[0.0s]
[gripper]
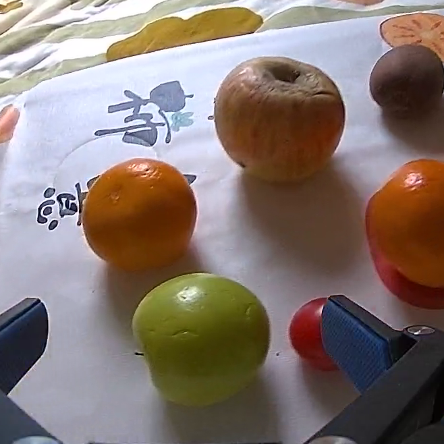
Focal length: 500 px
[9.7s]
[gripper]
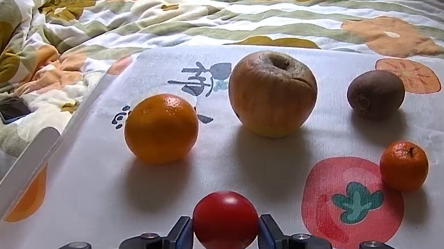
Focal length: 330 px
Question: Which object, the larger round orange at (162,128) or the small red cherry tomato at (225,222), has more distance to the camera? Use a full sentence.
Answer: Between the larger round orange at (162,128) and the small red cherry tomato at (225,222), the one lying at greater depth is the larger round orange.

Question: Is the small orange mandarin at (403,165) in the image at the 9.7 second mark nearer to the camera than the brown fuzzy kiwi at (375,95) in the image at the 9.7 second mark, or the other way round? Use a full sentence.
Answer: From the camera's viewpoint, the closer of the brown fuzzy kiwi at (375,95) in the image at the 9.7 second mark and the small orange mandarin at (403,165) in the image at the 9.7 second mark is the small orange mandarin.

